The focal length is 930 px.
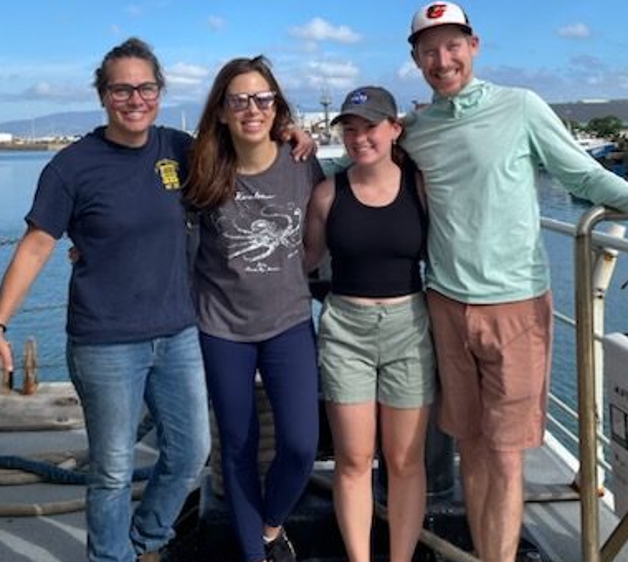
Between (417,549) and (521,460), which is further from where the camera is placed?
(417,549)

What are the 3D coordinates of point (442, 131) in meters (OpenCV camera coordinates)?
(0.38, -0.44, 2.75)

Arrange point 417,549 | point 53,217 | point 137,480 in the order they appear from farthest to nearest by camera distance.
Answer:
point 137,480, point 417,549, point 53,217

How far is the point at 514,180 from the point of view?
267 cm

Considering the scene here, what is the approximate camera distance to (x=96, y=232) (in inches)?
106

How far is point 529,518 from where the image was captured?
3.72m

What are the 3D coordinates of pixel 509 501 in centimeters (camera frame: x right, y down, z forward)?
(58, 65, 273)

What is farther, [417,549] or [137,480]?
[137,480]

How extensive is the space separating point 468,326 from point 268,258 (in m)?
0.63

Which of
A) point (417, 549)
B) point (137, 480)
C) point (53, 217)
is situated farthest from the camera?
point (137, 480)

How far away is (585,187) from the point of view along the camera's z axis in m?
2.64

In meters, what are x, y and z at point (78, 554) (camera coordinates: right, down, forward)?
(-0.90, 1.05, 3.55)

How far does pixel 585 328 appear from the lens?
268 cm

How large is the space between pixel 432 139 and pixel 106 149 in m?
0.97

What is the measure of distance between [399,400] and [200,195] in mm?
876

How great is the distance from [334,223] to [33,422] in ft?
10.9

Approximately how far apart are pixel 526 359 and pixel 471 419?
304 millimetres

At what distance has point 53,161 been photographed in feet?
8.81

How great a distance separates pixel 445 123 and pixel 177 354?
1.06m

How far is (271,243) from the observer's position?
283cm

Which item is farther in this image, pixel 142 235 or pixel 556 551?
pixel 556 551

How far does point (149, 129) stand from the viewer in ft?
9.47

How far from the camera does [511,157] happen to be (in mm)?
2655
